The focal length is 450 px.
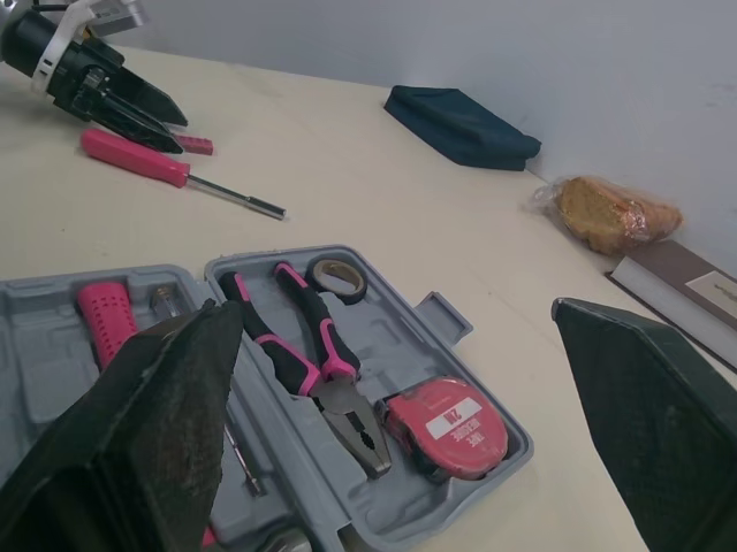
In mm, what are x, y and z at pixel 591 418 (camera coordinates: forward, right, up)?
(85, 42, -27)

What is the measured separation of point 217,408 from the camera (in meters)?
0.081

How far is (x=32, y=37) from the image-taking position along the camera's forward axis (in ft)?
1.148

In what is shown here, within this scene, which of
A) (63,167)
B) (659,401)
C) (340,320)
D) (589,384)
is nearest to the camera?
(659,401)

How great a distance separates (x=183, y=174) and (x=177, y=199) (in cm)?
2.6

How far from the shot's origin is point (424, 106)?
0.728 m

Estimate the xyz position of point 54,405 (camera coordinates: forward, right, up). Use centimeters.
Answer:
(18.2, -13.0, -5.3)

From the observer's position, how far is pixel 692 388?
60mm

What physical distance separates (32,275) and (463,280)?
319 mm

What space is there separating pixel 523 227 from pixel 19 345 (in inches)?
20.44

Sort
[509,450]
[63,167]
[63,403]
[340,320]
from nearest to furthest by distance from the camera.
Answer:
[63,403] → [509,450] → [340,320] → [63,167]

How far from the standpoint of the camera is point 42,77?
356mm

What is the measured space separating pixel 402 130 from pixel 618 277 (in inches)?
15.39

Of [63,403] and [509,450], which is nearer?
[63,403]

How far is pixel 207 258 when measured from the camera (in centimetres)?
31.5

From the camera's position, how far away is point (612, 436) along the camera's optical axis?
0.078 m

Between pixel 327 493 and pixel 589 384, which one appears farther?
pixel 327 493

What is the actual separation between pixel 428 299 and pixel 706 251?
53.5 centimetres

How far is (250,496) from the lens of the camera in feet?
0.610

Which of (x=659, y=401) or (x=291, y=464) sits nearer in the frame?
(x=659, y=401)

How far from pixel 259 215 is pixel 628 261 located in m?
0.419

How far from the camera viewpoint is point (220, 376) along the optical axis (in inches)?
3.34

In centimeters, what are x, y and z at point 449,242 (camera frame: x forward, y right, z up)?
(46.8, 8.0, 3.4)
